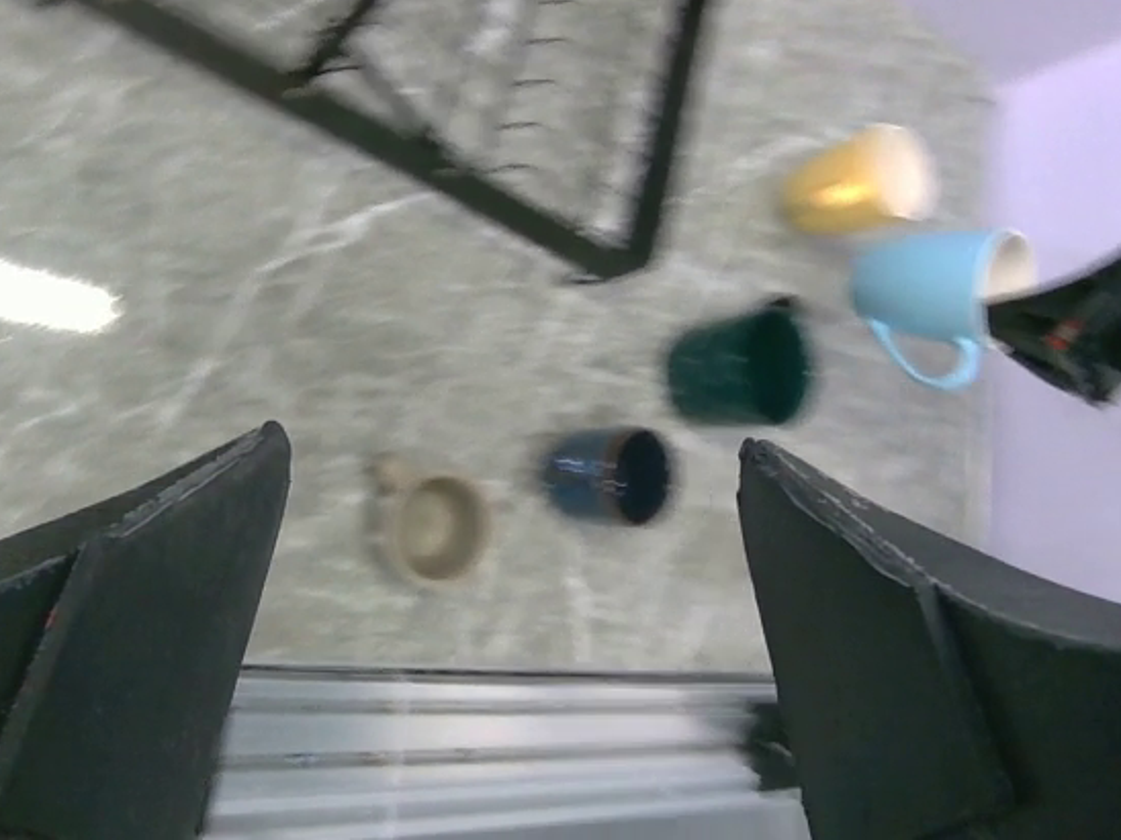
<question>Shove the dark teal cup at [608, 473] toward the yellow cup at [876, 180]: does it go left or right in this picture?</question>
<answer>right</answer>
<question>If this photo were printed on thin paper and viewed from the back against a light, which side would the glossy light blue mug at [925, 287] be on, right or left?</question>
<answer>left</answer>
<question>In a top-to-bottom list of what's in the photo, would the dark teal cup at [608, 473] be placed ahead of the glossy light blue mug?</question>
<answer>no</answer>
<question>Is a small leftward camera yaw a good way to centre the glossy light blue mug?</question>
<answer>no</answer>
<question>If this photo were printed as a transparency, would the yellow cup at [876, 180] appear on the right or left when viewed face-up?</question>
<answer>right</answer>
